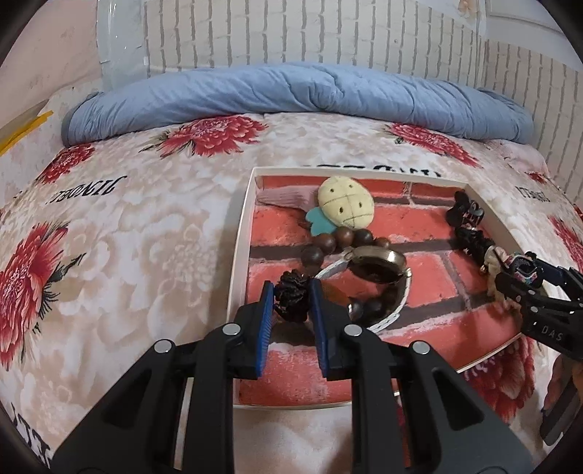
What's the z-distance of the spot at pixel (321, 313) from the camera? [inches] It's 3.5 inches away.
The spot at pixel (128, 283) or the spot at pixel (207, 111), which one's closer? The spot at pixel (128, 283), by the look of it.
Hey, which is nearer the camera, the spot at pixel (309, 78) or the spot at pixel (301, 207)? Pretty sure it's the spot at pixel (301, 207).
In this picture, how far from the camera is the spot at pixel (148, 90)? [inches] Approximately 19.1 inches.
